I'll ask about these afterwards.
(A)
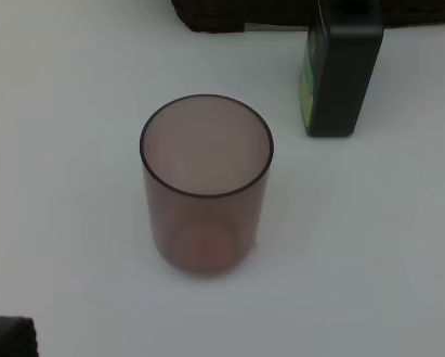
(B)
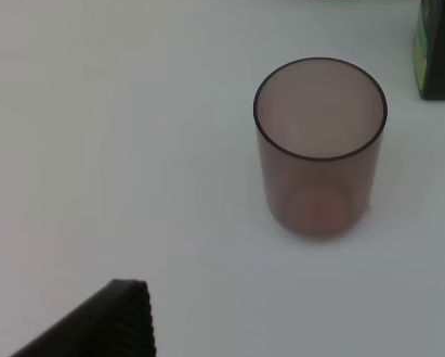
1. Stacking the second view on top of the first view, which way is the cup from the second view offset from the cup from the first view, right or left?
right
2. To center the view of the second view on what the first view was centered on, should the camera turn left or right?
right
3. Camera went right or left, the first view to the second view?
left
